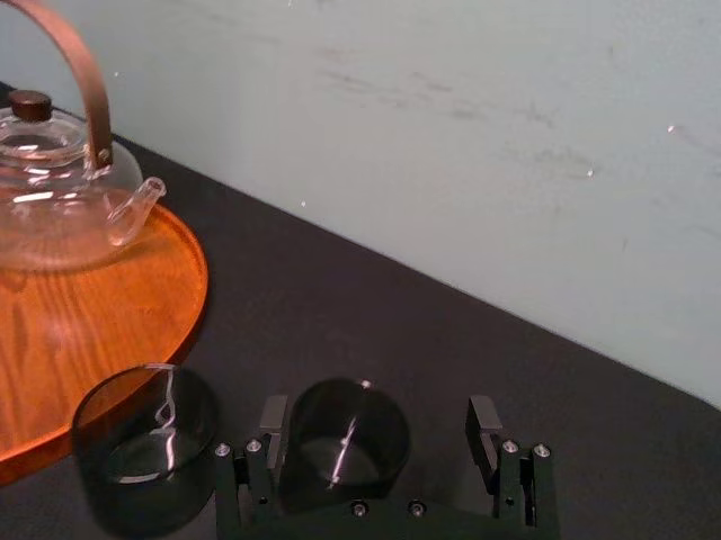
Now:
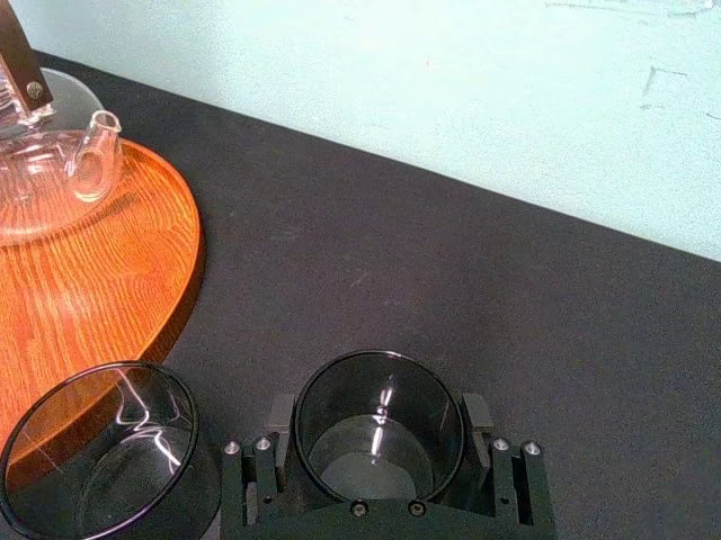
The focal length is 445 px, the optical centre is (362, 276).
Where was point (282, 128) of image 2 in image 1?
[274, 208]
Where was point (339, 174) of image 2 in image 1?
[319, 251]
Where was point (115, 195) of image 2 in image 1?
[133, 242]
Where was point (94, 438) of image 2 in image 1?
[121, 423]
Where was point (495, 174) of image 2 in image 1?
[442, 267]
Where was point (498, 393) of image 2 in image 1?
[433, 429]
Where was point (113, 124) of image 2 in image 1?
[159, 189]
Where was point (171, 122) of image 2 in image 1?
[181, 189]
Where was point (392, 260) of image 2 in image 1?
[358, 323]
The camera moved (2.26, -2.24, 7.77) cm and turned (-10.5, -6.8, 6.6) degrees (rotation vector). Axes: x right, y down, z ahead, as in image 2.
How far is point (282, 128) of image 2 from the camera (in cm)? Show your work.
Match in image 1: (274, 208)
Lens distortion: small
Corrected for the turn = (274, 208) rotated by (10.5, 6.8, -6.6) degrees = (313, 131)
Disparity in x = 313 - 282 = 31 px
Pixels from centre = 313 - 362 = -49 px
Depth = (focal length * move right - pixels from centre * move ahead) / disparity = (445 * 2.26 - (-49) * 7.77) / 31 = (1005.7 - (-380.73)) / 31 = 1386.43 / 31 = 44.7 cm
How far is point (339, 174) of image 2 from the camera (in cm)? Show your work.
Match in image 1: (319, 251)
Lens distortion: small
Corrected for the turn = (319, 251) rotated by (10.5, 6.8, -6.6) degrees = (364, 170)
Disparity in x = 364 - 339 = 25 px
Pixels from centre = 364 - 362 = 2 px
Depth = (focal length * move right - pixels from centre * move ahead) / disparity = (445 * 2.26 - 2 * 7.77) / 25 = (1005.7 - 15.54) / 25 = 990.16 / 25 = 39.6 cm
